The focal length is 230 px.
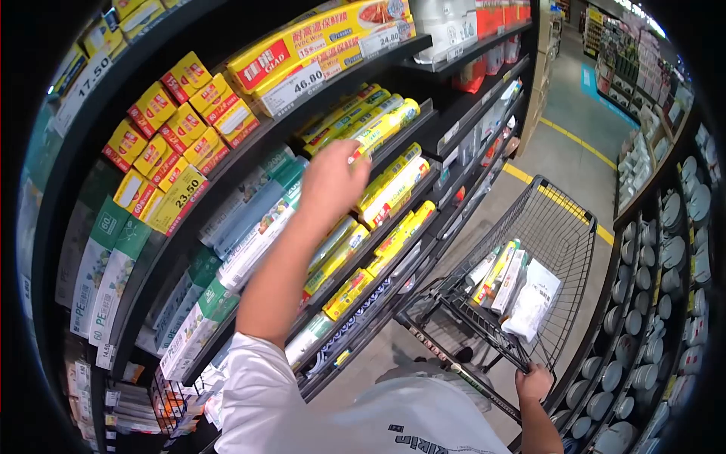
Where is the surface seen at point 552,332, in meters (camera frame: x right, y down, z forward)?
(0.619, 0.326, 0.566)

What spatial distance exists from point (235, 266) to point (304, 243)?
0.543 feet

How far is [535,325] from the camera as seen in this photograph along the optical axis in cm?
66.1

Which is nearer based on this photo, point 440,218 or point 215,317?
point 215,317

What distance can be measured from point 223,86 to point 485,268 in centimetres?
100.6

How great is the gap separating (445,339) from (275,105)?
1.385 meters

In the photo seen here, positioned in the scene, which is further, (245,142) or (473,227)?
(473,227)

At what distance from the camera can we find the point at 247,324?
28.1cm

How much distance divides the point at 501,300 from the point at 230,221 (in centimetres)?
90.2

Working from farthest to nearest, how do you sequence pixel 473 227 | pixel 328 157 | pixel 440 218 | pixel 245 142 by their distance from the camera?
pixel 473 227 → pixel 440 218 → pixel 328 157 → pixel 245 142

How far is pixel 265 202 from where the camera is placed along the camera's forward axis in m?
0.407

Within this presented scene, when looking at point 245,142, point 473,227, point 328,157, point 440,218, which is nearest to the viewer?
point 245,142

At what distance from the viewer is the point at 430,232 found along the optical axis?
1121mm

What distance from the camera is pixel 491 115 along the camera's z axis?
902 millimetres

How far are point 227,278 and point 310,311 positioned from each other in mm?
286

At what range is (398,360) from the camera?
4.172 ft

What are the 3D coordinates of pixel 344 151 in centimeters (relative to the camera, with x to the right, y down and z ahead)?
(-3.6, -11.6, 29.8)

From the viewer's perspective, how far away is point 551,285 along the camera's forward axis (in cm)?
70.6

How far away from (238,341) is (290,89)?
340mm

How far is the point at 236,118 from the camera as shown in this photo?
0.711 ft

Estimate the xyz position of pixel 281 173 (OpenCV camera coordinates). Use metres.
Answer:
(-0.172, -0.122, 0.412)

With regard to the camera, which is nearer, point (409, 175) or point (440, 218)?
point (409, 175)

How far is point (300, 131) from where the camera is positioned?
488mm
